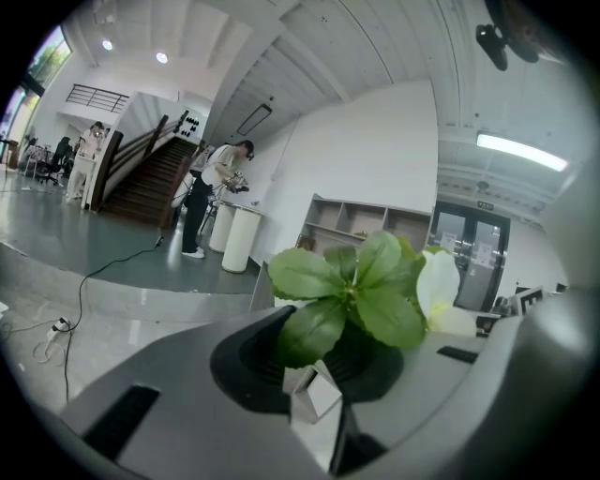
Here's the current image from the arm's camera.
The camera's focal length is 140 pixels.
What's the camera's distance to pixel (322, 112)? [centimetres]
The depth is 156.6 centimetres.

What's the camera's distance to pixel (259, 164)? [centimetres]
The depth is 255.4 centimetres.

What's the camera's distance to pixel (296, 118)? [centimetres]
The depth is 202.2 centimetres.

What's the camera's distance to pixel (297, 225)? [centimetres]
The depth is 143.3 centimetres.

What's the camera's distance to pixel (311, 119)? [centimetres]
The depth is 169.9 centimetres.

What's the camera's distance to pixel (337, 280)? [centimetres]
The depth is 9.3 centimetres.

